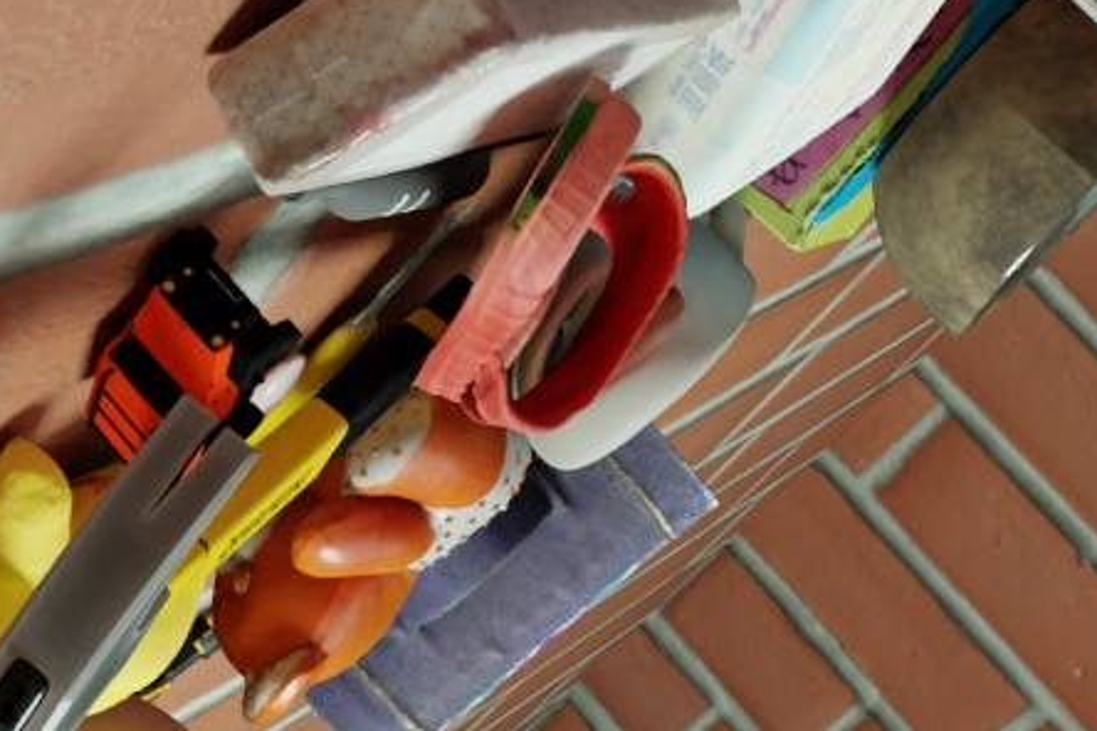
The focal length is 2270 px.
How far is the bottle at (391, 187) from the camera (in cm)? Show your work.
Edges: (288, 205), (490, 155)
Real size across the line of sight ≈ 6.9 cm
Apparent size = sqrt((490 - 288)^2 + (205 - 155)^2) = 208 px
Depth = focal length * real size / apparent size = 2270 * 6.9 / 208 = 75.3 cm
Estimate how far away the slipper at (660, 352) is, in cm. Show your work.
Edges: (743, 210), (547, 466)
Real size across the line of sight ≈ 13.6 cm
Apparent size = sqrt((743 - 547)^2 + (466 - 210)^2) = 322 px
Depth = focal length * real size / apparent size = 2270 * 13.6 / 322 = 95.9 cm
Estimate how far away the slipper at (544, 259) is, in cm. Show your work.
Edges: (638, 114), (461, 411)
Real size across the line of sight ≈ 11.6 cm
Apparent size = sqrt((638 - 461)^2 + (411 - 114)^2) = 346 px
Depth = focal length * real size / apparent size = 2270 * 11.6 / 346 = 76.1 cm
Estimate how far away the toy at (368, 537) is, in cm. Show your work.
Edges: (520, 436), (247, 720)
Real size across the line of sight ≈ 16.9 cm
Apparent size = sqrt((520 - 247)^2 + (720 - 436)^2) = 394 px
Depth = focal length * real size / apparent size = 2270 * 16.9 / 394 = 97.4 cm
